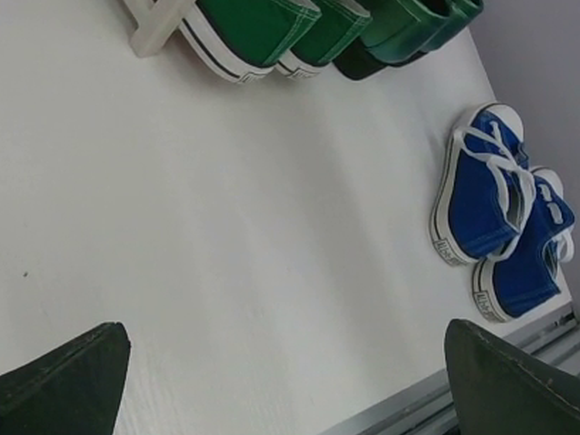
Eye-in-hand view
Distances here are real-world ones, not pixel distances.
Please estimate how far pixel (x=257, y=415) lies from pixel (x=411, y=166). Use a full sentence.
A string stretched from pixel (x=257, y=415) to pixel (x=411, y=166) would measure 32.1 cm.
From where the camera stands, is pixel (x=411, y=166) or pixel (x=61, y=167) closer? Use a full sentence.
In the depth comparison of pixel (x=411, y=166) and pixel (x=61, y=167), the closer one is pixel (x=61, y=167).
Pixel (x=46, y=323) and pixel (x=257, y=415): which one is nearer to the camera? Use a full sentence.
Of pixel (x=46, y=323) and pixel (x=257, y=415), the lower depth value goes to pixel (x=46, y=323).
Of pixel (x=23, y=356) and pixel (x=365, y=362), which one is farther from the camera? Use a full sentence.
Checking pixel (x=365, y=362) against pixel (x=23, y=356), the farther from the camera turns out to be pixel (x=365, y=362).
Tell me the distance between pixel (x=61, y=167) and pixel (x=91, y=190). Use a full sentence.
As the crow flies, pixel (x=61, y=167) to pixel (x=91, y=190) is 2.2 cm.
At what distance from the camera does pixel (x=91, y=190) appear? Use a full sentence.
The image puts pixel (x=91, y=190) at a depth of 34.6 cm.
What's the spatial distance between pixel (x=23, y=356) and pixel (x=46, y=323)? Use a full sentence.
distance from pixel (x=23, y=356) to pixel (x=46, y=323) is roughly 2.1 cm
